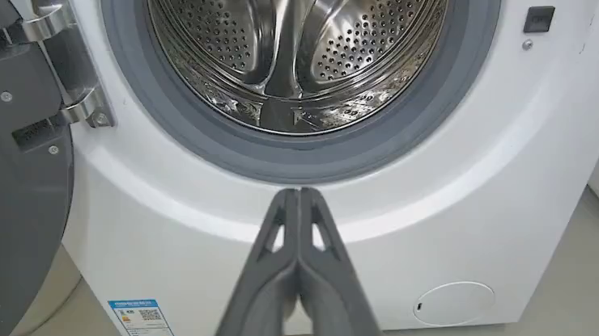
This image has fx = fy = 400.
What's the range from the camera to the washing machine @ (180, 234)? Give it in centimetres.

47.0

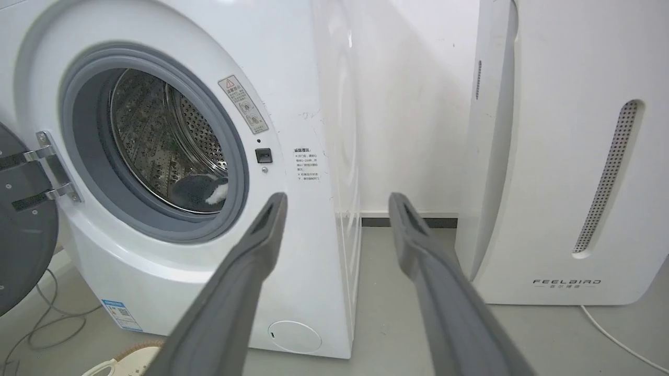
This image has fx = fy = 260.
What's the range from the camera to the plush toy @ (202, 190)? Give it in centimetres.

58.6

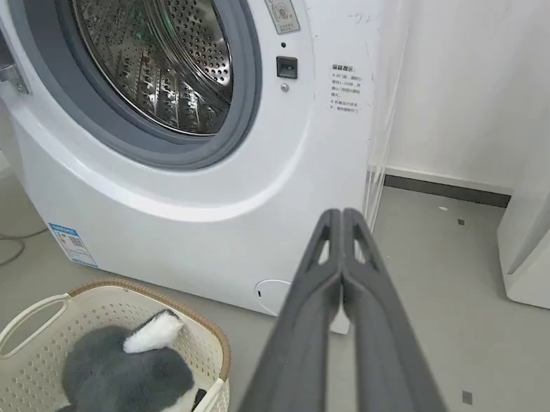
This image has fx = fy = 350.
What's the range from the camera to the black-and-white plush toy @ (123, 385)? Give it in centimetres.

49.3

